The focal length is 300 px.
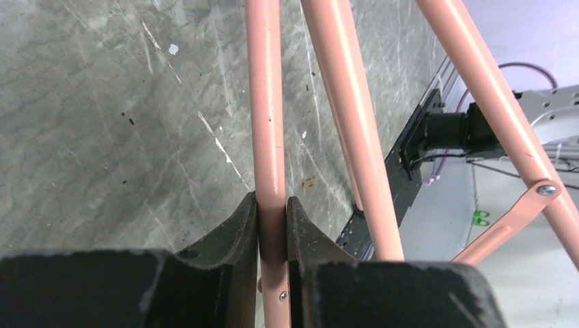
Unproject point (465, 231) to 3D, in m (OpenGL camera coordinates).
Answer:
(0.518, -0.191, -0.855)

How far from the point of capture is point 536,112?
0.362 m

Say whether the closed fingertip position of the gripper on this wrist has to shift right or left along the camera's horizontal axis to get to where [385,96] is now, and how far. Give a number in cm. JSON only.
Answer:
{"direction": "right", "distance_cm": 14.3}

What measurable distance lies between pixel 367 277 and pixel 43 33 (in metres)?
0.186

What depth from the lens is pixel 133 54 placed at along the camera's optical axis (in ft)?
0.566

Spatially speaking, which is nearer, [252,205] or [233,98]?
[252,205]

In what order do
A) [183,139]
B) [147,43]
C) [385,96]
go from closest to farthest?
[147,43] → [183,139] → [385,96]

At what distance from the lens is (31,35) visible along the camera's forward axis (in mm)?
139

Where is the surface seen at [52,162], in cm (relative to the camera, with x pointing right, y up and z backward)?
(-12.0, 0.1, -14.8)

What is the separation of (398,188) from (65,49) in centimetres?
43.0

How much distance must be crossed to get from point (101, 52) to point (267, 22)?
0.112 m

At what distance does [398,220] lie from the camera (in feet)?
1.518

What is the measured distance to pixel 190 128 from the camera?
20.2cm

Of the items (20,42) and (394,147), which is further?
(394,147)

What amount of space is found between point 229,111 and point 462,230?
2.739 ft

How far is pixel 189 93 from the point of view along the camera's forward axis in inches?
7.87

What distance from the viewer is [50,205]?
14.8cm

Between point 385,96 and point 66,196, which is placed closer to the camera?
point 66,196

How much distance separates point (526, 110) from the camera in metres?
0.372

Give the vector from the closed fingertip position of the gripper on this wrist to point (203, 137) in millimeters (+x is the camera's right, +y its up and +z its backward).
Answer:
(-55, 37, -61)

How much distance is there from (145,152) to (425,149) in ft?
1.515

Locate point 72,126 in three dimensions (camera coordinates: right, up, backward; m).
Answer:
(-0.114, 0.020, -0.153)

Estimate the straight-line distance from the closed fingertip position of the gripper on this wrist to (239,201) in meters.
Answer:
0.094

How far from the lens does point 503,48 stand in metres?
0.618

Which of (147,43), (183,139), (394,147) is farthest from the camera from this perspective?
(394,147)

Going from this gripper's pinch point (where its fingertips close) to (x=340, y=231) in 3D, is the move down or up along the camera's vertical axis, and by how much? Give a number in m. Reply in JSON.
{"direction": "down", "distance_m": 0.060}

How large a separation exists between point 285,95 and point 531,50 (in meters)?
0.619
